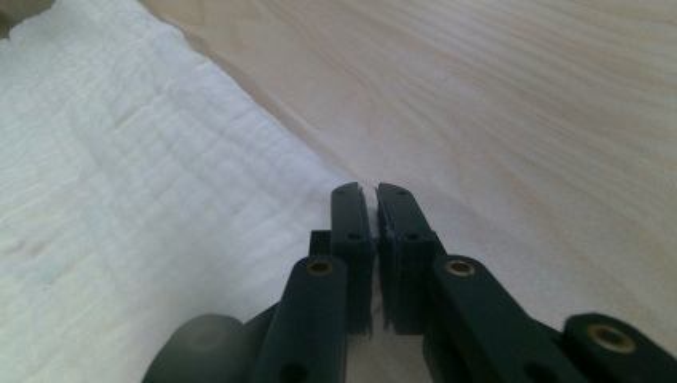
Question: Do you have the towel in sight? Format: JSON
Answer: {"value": true}

